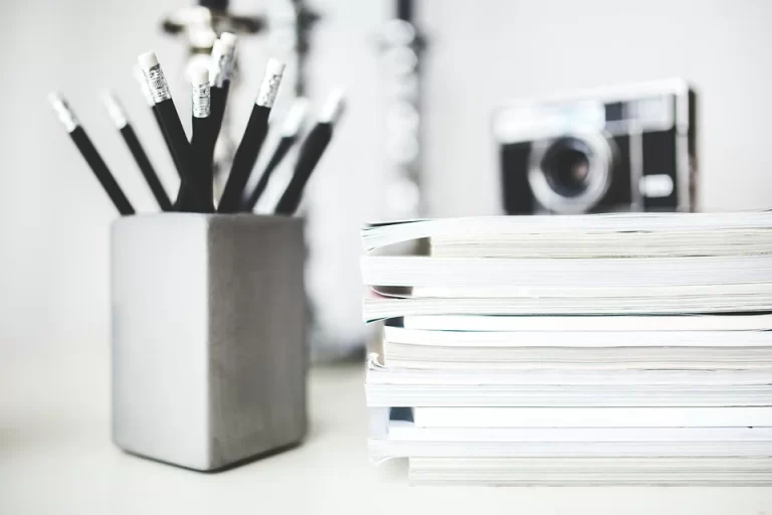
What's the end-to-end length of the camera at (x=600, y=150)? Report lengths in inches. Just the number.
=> 4.6
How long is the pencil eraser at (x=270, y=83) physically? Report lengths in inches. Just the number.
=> 0.8
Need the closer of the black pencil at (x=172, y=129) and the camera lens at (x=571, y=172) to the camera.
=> black pencil
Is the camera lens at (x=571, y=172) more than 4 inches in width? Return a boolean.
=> false
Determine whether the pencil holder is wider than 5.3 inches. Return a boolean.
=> false
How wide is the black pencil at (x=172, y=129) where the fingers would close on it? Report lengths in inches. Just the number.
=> 0.3
